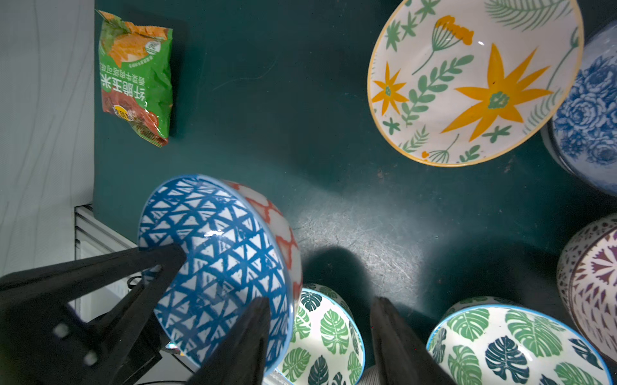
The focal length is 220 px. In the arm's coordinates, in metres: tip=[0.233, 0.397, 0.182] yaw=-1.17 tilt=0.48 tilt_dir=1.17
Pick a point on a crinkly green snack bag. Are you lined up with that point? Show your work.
Crinkly green snack bag: at (136, 76)
Where the gripper would land: (361, 218)
Gap right in the image ≈ -0.292 m
Gap up in the image ≈ 0.164 m
Image right, in the arm's axes = (cos(yaw), sin(yaw)) = (cos(-1.17), sin(-1.17)) = (0.390, -0.921)
Image up, in the arm's axes = (-sin(yaw), cos(yaw)) = (0.921, 0.390)
Move = gap right * image right + gap up * image up = -0.292 * (0.390, -0.921) + 0.164 * (0.921, 0.390) = (0.037, 0.333) m
Target = tip + move = (0.233, 0.397) + (0.037, 0.333) = (0.270, 0.730) m
Length of the move = sqrt(0.037^2 + 0.333^2) = 0.335 m
Lined up (within 0.02 m)? 0.335 >= 0.02, so no
